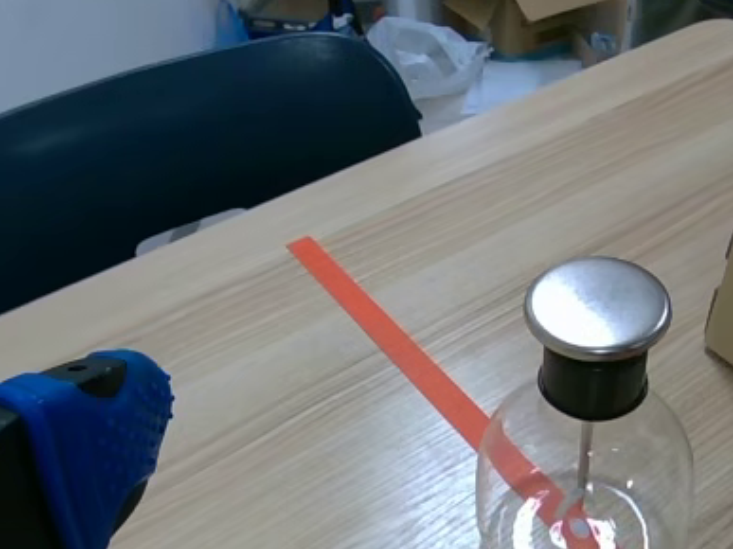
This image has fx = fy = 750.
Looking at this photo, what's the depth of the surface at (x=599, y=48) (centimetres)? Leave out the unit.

229.2

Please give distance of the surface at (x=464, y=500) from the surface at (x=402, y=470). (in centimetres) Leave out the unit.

3.9

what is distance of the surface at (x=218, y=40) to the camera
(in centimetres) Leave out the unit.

195.4

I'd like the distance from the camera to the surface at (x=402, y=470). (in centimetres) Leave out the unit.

39.1

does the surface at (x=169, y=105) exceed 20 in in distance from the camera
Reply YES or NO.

YES

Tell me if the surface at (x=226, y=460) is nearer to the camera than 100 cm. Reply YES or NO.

YES

